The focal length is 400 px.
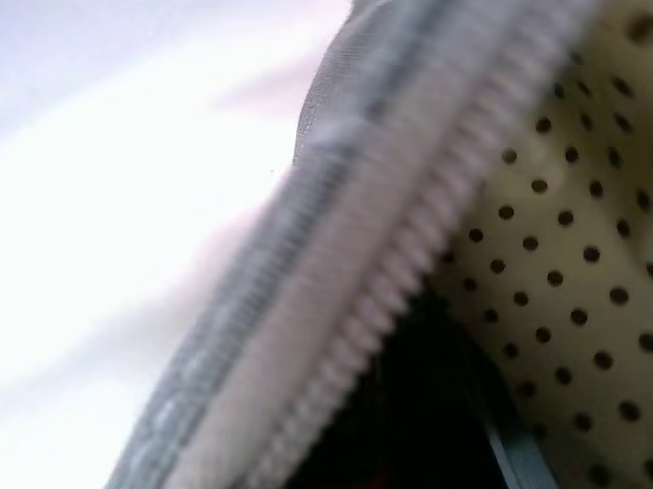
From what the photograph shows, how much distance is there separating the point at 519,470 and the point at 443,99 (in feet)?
0.182

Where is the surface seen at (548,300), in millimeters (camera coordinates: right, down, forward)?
(43, 10, 75)

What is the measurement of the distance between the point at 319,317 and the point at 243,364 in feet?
0.034

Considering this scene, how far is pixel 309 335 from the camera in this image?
0.047m

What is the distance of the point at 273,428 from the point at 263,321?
1.2 centimetres

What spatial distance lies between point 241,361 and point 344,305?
1.4cm

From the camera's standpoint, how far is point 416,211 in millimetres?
61

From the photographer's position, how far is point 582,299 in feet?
0.240

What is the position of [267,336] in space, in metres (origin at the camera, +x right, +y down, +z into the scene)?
(-0.006, 0.011, 0.046)

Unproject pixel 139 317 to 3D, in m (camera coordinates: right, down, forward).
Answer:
(-0.057, 0.023, 0.125)

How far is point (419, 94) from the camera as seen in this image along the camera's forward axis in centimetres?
6.4

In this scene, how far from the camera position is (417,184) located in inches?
2.41

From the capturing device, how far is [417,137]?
0.204 ft

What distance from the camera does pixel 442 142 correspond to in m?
0.065

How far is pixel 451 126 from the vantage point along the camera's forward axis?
6.6 cm

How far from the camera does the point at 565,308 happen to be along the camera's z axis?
74 millimetres

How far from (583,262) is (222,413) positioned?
6.9 centimetres
